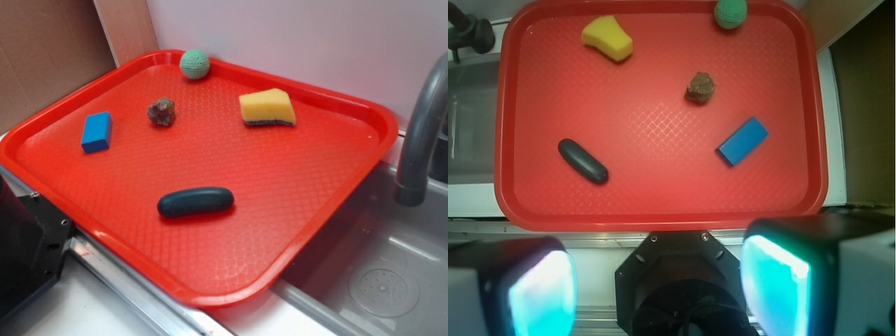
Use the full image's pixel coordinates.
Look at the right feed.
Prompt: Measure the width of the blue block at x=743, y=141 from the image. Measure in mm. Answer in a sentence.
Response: The real width of the blue block at x=743, y=141 is roughly 30 mm.

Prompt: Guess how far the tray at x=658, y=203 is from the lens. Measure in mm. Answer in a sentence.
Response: The scene depth at the tray at x=658, y=203 is 280 mm.

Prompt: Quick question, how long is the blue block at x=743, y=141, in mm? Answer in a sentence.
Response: End to end, the blue block at x=743, y=141 spans about 65 mm.

